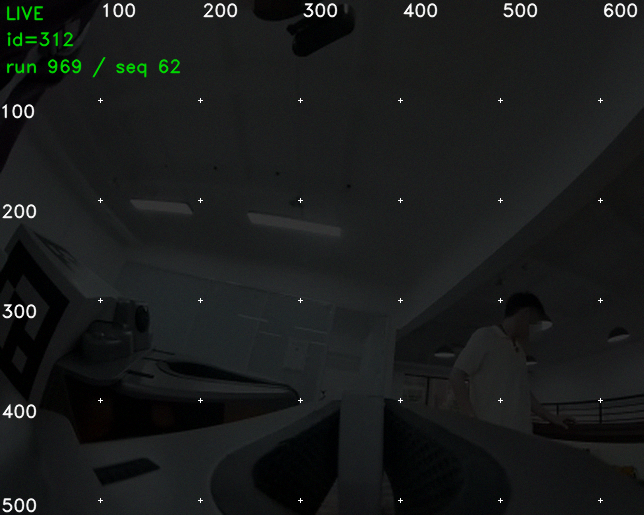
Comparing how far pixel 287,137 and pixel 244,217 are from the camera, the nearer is pixel 287,137.
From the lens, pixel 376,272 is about 389 centimeters away.
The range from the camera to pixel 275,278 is 388 centimeters.
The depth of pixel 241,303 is 370 centimeters.
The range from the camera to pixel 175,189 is 406 centimeters.
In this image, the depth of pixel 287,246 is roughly 417 centimeters.
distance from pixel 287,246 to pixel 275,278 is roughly 66 centimeters
